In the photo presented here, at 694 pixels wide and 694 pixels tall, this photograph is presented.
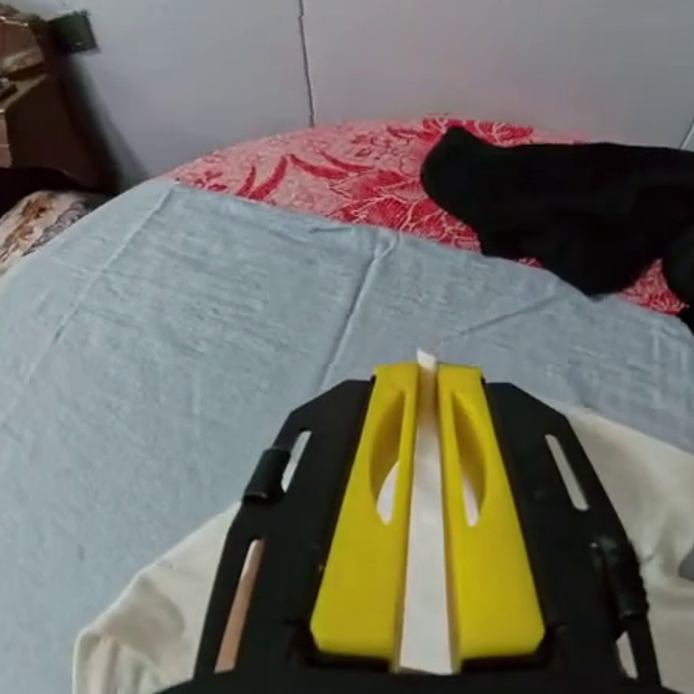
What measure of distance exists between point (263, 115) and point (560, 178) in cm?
58.0

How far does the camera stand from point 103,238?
0.508 meters

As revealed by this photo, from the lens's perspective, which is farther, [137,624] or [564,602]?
[137,624]

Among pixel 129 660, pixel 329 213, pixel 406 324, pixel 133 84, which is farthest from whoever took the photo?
pixel 133 84

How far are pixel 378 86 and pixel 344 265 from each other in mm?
380

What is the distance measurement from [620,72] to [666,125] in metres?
0.115

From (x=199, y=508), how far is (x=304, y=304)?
0.681 ft

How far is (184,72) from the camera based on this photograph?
0.729m

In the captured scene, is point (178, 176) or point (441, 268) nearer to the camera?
point (441, 268)

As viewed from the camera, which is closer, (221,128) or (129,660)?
(129,660)

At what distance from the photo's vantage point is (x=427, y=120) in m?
0.608

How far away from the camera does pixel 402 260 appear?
446mm

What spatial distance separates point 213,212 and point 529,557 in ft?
1.724

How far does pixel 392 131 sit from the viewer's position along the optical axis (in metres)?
0.593

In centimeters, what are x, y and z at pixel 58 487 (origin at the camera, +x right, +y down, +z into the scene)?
(-26.5, 11.8, 33.9)

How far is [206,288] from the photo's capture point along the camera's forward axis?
446 millimetres

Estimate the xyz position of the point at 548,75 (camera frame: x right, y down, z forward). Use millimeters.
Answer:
(264, -389, 503)

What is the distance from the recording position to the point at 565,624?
5.4cm

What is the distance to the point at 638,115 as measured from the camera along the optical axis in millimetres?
490

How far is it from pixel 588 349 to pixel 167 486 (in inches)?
15.67

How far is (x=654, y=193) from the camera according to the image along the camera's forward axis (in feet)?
1.312

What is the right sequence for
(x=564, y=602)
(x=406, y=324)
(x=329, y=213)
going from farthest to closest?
(x=329, y=213)
(x=406, y=324)
(x=564, y=602)

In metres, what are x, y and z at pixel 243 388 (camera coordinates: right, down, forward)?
(-0.091, 0.035, 0.379)
